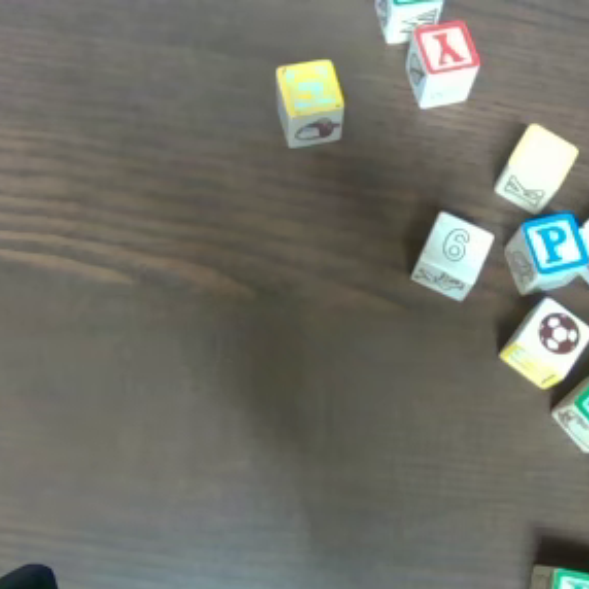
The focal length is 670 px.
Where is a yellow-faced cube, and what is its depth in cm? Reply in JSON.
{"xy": [309, 101], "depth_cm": 34.0}
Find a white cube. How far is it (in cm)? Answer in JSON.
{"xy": [456, 248], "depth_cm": 33.1}
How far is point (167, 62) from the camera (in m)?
0.369
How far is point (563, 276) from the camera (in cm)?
34.3
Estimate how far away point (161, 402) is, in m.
0.327
